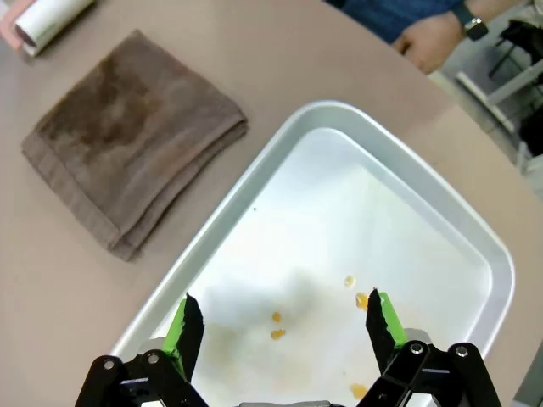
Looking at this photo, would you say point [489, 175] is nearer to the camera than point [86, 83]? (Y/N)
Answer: N
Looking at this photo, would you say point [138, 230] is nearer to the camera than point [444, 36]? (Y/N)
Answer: Y
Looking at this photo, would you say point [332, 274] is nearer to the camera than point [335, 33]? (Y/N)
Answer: Y
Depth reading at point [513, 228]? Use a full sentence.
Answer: Looking through the camera, point [513, 228] is about 29.0 cm away.
